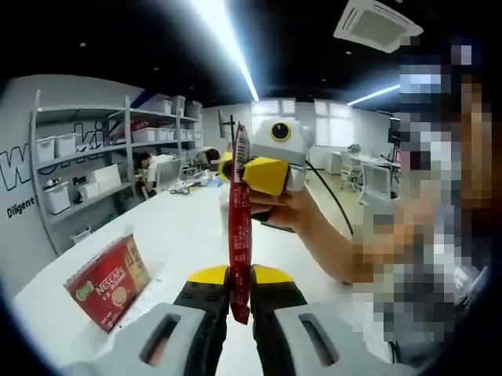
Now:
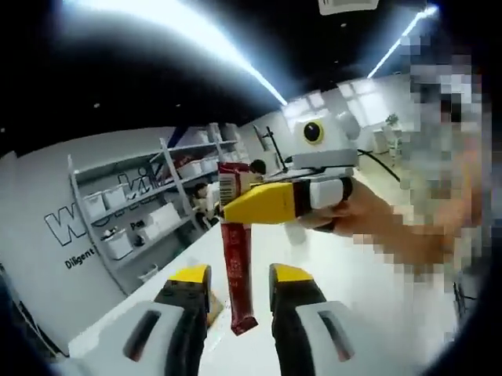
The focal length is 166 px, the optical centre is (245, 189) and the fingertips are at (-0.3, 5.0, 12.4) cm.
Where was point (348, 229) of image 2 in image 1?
[284, 221]
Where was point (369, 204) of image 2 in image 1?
[305, 203]
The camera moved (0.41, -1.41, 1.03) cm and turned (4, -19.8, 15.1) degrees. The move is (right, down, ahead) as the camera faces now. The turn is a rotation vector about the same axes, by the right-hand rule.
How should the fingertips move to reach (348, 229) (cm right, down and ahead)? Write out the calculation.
Same point in image 1: (284, 221)
Lens distortion: too large to triangulate
Depth by eye ≈ 17.5 cm
Right of the camera ≈ 13.0 cm
Down from the camera ≈ 5.1 cm
From the fingertips = (right, down, depth) - fingertips = (13.0, 5.1, 17.5) - (-0.3, 5.0, 12.4) = (13.3, 0.1, 5.1) cm
Would the fingertips close on that exact spot? no
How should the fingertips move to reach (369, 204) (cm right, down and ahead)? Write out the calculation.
Same point in image 1: (305, 203)
Lens distortion: too large to triangulate
Depth by eye ≈ 14.8 cm
Right of the camera ≈ 14.1 cm
Down from the camera ≈ 1.8 cm
From the fingertips = (right, down, depth) - fingertips = (14.1, 1.8, 14.8) - (-0.3, 5.0, 12.4) = (14.4, -3.2, 2.4) cm
Would the fingertips close on that exact spot? no
